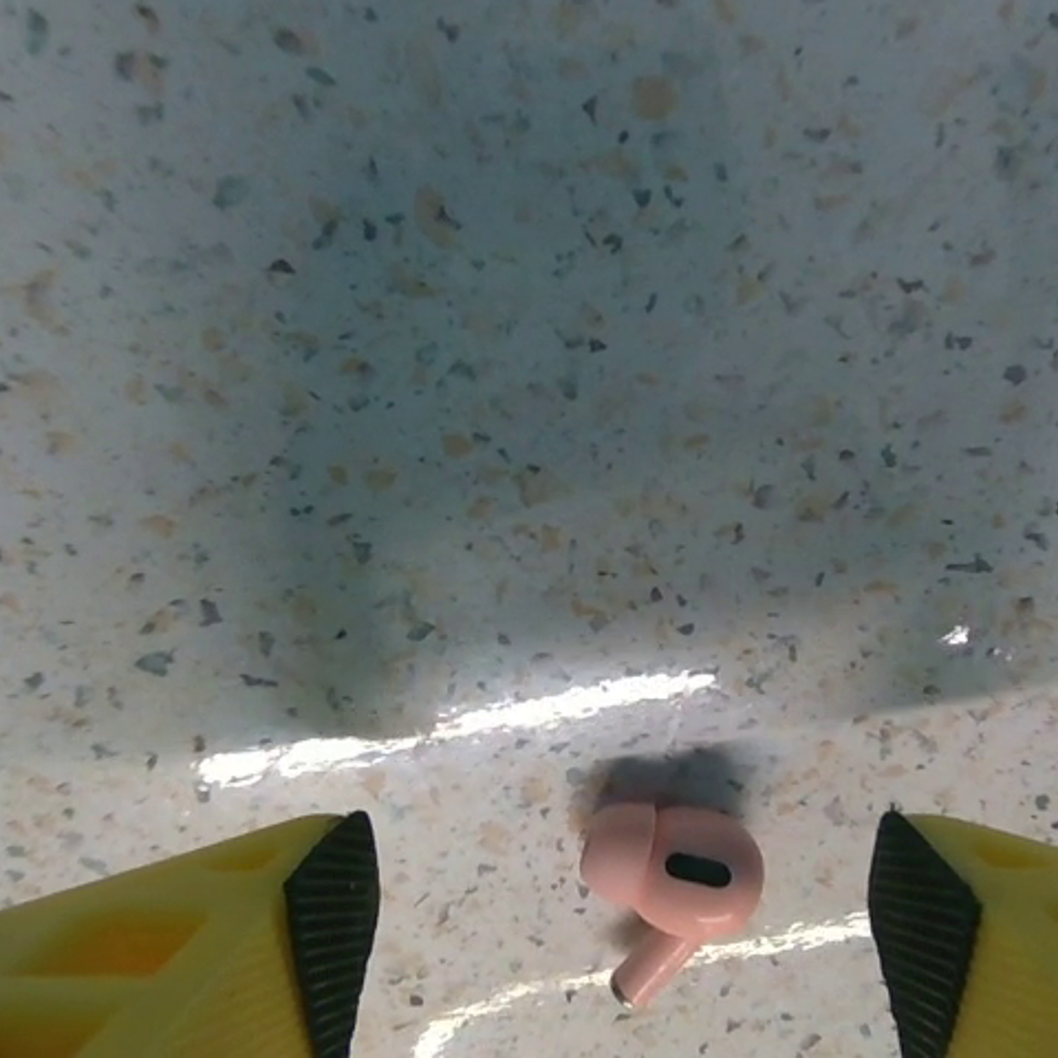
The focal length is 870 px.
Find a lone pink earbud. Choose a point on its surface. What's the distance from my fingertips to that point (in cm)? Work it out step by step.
Where the fingertips would meet: pixel (622, 858), depth ≈ 9.3 cm
Lone pink earbud: pixel (668, 865), depth ≈ 10.5 cm
Forward = object depth - fingertip depth = 10.5 - 9.3 = 1.2 cm
Right of the fingertips ≈ 0.6 cm
Down from the fingertips ≈ 0.5 cm
Distance = √(forward² + right² + down²) = √(1.2² + 0.6² + 0.5²) = 1.4 cm
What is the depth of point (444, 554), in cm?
9.8
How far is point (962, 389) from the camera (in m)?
0.09
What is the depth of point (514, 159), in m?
0.08
